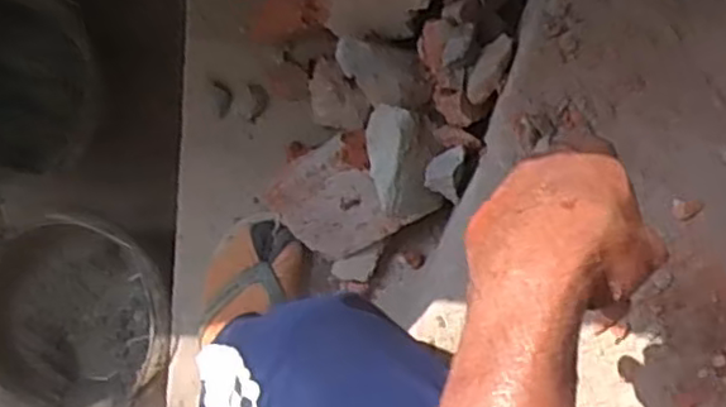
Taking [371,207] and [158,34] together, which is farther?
[158,34]

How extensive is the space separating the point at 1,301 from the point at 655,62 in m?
0.75

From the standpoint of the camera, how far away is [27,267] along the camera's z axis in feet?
3.13

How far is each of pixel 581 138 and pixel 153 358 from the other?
52.4 centimetres

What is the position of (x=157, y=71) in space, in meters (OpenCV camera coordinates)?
(-0.260, -0.167, 1.020)

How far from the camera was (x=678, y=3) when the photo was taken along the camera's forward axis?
2.162 feet

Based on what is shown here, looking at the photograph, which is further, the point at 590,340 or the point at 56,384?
the point at 56,384

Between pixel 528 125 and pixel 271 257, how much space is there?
31.7 centimetres

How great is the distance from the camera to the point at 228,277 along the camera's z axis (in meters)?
0.87

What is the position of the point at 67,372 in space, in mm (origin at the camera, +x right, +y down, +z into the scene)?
(-367, 210, 994)

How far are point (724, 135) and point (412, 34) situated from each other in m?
0.29

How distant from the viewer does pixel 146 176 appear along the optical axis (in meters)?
0.95

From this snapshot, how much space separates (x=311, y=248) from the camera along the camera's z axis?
83.7cm

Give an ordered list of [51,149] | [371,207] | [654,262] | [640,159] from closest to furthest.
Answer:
[654,262] < [640,159] < [371,207] < [51,149]

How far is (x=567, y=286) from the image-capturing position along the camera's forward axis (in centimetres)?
32.0

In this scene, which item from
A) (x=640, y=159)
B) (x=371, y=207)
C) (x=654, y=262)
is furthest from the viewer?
(x=371, y=207)

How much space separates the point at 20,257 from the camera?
3.098 feet

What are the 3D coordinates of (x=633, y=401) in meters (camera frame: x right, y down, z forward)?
(0.235, 0.172, 0.690)

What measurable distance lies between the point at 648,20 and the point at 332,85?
0.31 m

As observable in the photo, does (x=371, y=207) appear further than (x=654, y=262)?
Yes

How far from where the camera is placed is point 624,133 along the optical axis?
668 millimetres

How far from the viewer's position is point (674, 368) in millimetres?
682

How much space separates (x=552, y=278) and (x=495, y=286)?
0.02 meters
